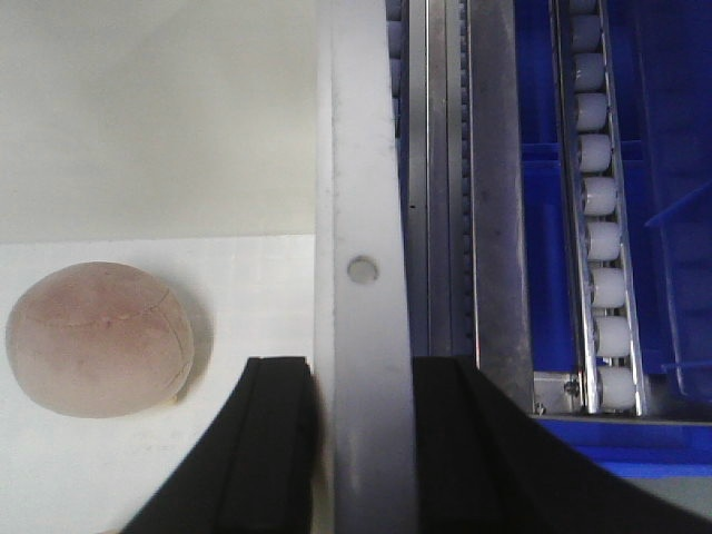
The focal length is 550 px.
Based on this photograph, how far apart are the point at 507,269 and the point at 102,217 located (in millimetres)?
259

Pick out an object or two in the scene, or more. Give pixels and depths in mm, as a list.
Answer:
- pinkish ball (98, 339): 258 mm

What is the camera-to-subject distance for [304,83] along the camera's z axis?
0.734 ft

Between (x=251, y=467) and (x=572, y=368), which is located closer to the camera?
(x=251, y=467)

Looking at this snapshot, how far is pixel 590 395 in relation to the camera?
0.375 m

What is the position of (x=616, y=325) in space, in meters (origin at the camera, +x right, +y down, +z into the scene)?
(0.182, 0.056, 0.389)

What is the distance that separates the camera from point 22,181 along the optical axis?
28.9cm

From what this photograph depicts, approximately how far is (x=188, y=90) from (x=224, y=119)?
0.073 ft

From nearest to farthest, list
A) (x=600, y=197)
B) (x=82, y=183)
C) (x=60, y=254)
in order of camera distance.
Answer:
(x=82, y=183)
(x=60, y=254)
(x=600, y=197)

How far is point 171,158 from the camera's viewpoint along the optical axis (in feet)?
0.902

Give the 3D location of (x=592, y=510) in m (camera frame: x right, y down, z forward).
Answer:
(0.028, 0.031, 0.066)

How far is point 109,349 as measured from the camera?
0.258 m

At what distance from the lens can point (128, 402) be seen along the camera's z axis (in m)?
0.264

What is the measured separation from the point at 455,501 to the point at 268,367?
0.044 metres

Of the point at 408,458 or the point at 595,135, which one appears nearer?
the point at 408,458

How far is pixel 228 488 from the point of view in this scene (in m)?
0.075

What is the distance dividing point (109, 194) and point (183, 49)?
0.418ft

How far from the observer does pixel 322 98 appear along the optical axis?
11.1cm
